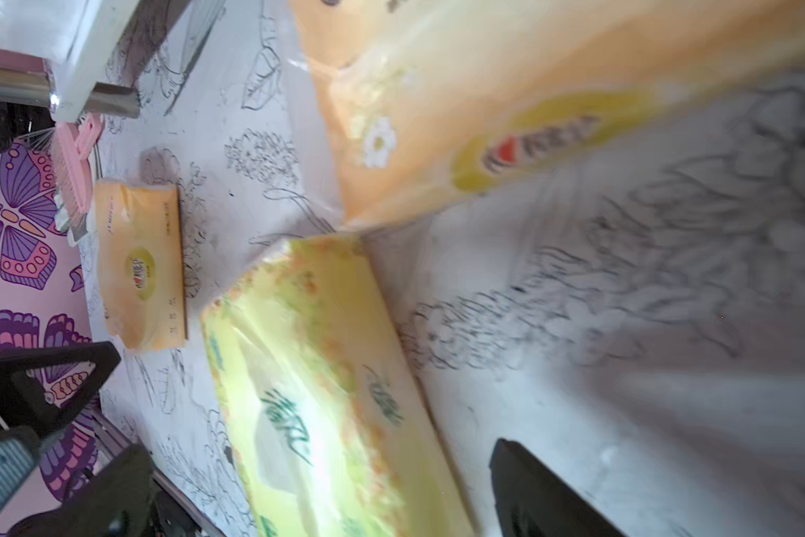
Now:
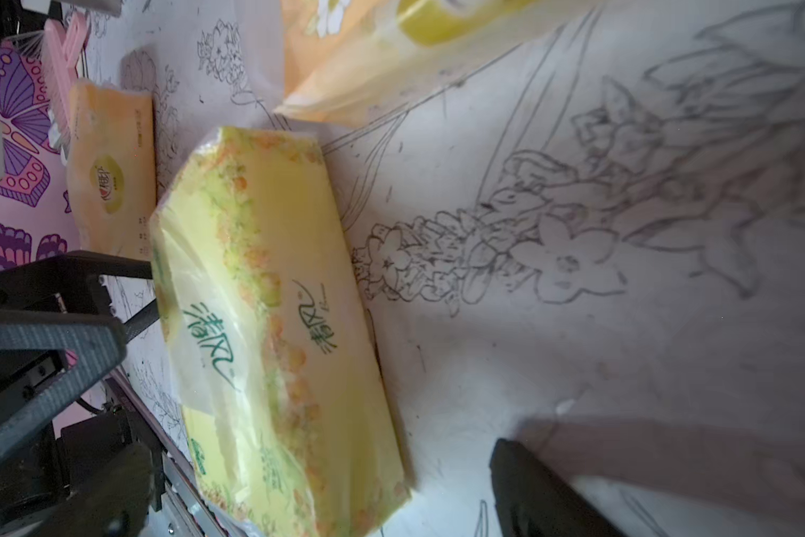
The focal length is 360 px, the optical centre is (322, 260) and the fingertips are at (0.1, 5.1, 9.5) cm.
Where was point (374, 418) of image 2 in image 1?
[440, 478]
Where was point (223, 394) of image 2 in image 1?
[300, 471]
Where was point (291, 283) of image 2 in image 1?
[361, 368]
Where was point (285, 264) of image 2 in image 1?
[355, 352]
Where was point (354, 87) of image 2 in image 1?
[408, 214]
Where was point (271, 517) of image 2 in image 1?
out of view
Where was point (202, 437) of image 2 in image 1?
[276, 514]
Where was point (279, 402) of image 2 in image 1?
[364, 476]
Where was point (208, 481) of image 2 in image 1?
out of view
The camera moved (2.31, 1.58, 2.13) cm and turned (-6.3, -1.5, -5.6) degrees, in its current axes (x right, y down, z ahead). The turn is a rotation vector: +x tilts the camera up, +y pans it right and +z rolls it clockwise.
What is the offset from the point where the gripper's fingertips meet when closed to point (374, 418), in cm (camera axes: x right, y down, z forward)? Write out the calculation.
Match in image 1: (440, 478)
Lens distortion: small
Without the rotation = (440, 478) rotated by (6.3, 1.5, 5.6) degrees = (424, 439)
Parallax in x = 424 - 374 = 50 px
Pixels from centre = 424 - 322 = 102 px
Depth = (focal length · move right - pixels from centre · move ahead) / parallax = (360 · 2.31 - 102 · 2.13) / 50 = (831.6 - 217.26) / 50 = 614.34 / 50 = 12.3 cm
Right of the camera ≈ 1.8 cm
Down from the camera ≈ 5.1 cm
From the fingertips = (right, down, depth) - fingertips = (1.8, 5.1, 12.3) - (0.1, 5.1, 9.5) = (1.7, 0.0, 2.8) cm
Between the fingers? no
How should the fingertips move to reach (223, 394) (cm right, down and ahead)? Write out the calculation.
Match in image 1: (300, 471)
Lens distortion: small
Without the rotation = (300, 471) rotated by (6.3, 1.5, 5.6) degrees = (293, 418)
Parallax in x = 293 - 223 = 70 px
Pixels from centre = 293 - 322 = -29 px
Depth = (focal length · move right - pixels from centre · move ahead) / parallax = (360 · 2.31 - (-29) · 2.13) / 70 = (831.6 - (-61.77)) / 70 = 893.37 / 70 = 12.8 cm
Right of the camera ≈ -3.5 cm
Down from the camera ≈ 4.4 cm
From the fingertips = (right, down, depth) - fingertips = (-3.5, 4.4, 12.8) - (0.1, 5.1, 9.5) = (-3.6, -0.7, 3.3) cm
Between the fingers? no
